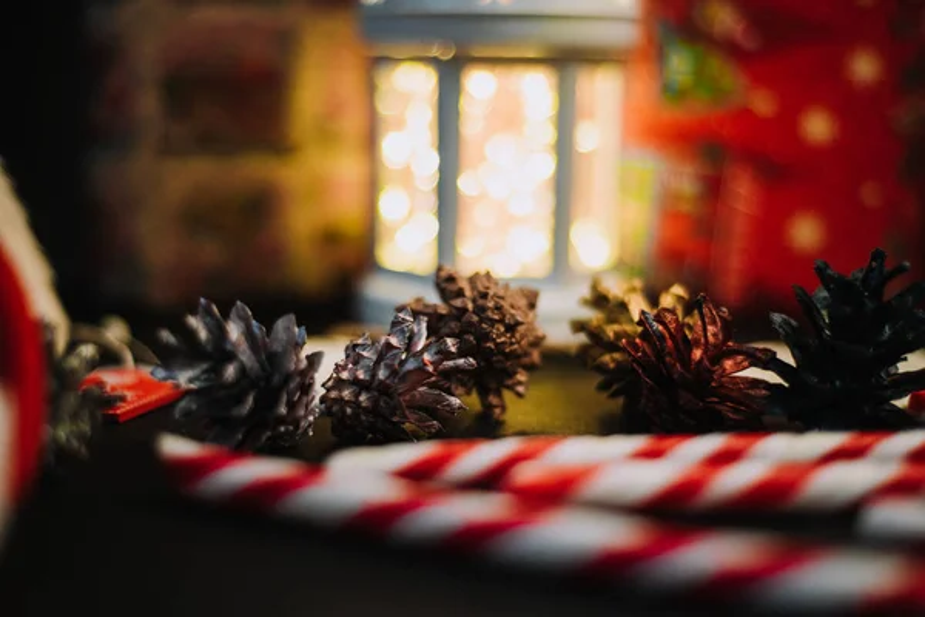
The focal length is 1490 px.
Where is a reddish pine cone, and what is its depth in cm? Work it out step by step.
Location: (487, 333)
Opposite edges: (444, 266), (520, 395)
Size in the image = √((520 - 444)² + (395 - 266)²) = 150 px
Physical size ≈ 4.4 cm
Distance = focal length × physical size / size in the image = 1490 × 4.4 / 150 = 43.7 cm
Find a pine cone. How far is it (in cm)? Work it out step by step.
Location: (242, 378)
Opposite edges: (162, 330), (313, 421)
Size in the image = √((313 - 162)² + (421 - 330)²) = 176 px
Physical size ≈ 4.8 cm
Distance = focal length × physical size / size in the image = 1490 × 4.8 / 176 = 40.6 cm
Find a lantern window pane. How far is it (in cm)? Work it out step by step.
Location: (506, 168)
Opposite edges: (504, 276), (509, 64)
Size in the image = √((509 - 504)² + (276 - 64)²) = 212 px
Physical size ≈ 9.7 cm
Distance = focal length × physical size / size in the image = 1490 × 9.7 / 212 = 68.2 cm
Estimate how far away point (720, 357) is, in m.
0.424
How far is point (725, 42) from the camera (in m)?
0.681
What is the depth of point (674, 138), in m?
0.726
